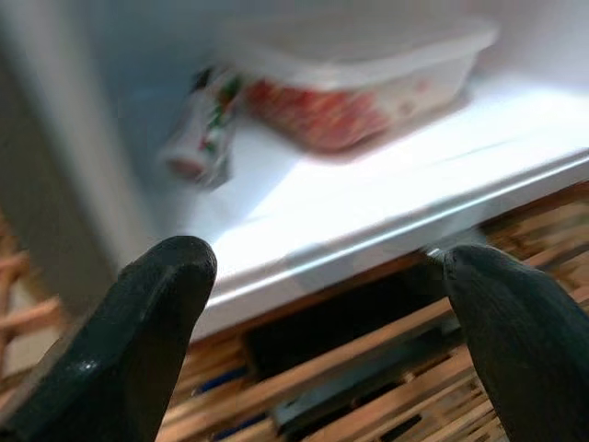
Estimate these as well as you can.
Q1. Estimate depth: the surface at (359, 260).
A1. 20.6 centimeters

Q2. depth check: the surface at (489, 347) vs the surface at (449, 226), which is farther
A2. The surface at (449, 226)

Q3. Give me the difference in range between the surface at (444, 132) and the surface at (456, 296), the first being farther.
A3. 18.6 centimeters

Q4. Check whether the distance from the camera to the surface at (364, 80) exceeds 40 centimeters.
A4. No

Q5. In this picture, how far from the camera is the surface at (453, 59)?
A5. 25.9 centimeters

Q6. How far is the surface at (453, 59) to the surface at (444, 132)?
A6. 5.1 centimeters

